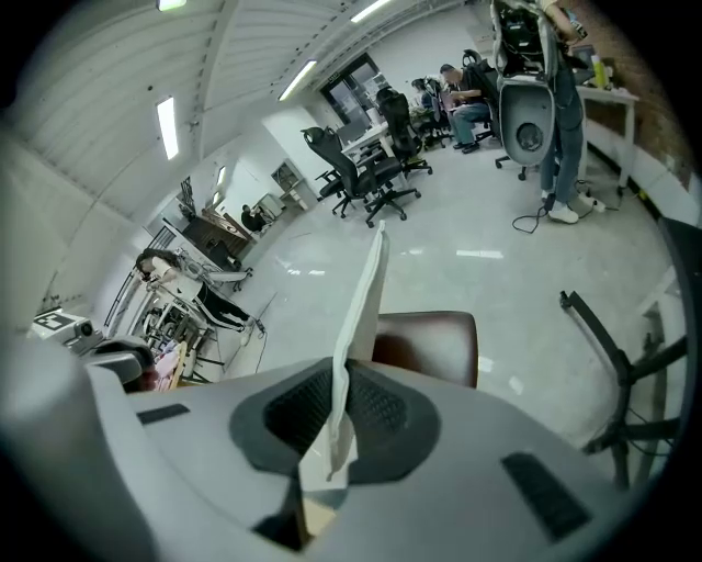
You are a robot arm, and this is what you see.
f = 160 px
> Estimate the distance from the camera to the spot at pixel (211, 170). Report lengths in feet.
11.3 feet.
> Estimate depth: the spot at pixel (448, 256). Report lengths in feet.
3.1 feet.
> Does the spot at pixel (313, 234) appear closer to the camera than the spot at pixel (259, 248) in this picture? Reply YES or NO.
YES.
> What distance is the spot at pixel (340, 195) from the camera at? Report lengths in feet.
7.4 feet.
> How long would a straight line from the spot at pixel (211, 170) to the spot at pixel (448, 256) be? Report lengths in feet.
19.4 feet.
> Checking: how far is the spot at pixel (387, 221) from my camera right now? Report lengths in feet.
5.2 feet.
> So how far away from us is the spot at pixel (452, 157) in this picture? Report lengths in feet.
5.5 feet.
